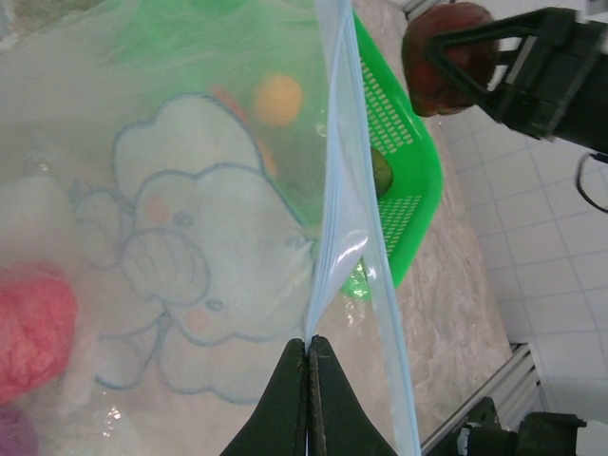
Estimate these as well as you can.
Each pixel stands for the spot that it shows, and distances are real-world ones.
The Euclidean distance from the spot at pixel (443, 330) to the spot at pixel (550, 172) measures 36.7 centimetres.
The spot at pixel (402, 16) lies at a distance from the spot at pixel (464, 328) of about 61.1 centimetres.
The distance between the lens and the spot at pixel (443, 330) is 54.6 centimetres.
The spot at pixel (491, 285) is at a depth of 68.9 centimetres.
The distance from the spot at pixel (555, 181) to the spot at pixel (495, 315) is 26.3 centimetres.
The spot at pixel (550, 172) sits 66.5 centimetres from the camera.
The spot at pixel (555, 181) has a depth from the camera of 66.1 centimetres.
